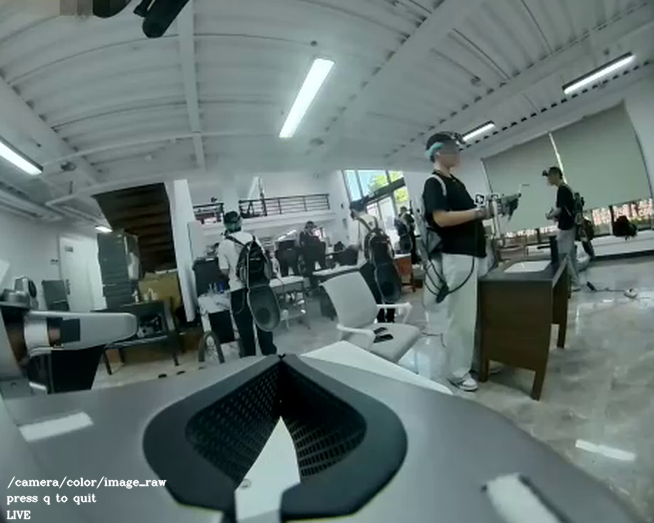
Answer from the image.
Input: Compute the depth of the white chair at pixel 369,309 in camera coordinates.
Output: Roughly 5.6 ft.
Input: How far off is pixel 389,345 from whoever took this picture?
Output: Roughly 4.4 ft.
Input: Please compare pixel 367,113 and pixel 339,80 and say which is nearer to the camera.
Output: Pixel 339,80.
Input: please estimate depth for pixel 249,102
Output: Roughly 6.2 ft.
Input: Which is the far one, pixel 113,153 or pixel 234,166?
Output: Pixel 234,166.
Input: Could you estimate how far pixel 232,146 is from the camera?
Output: Roughly 8.7 ft.
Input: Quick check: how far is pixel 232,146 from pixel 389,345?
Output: Roughly 10.1 ft.
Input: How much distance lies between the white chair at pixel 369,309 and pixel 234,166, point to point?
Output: Roughly 9.1 ft.
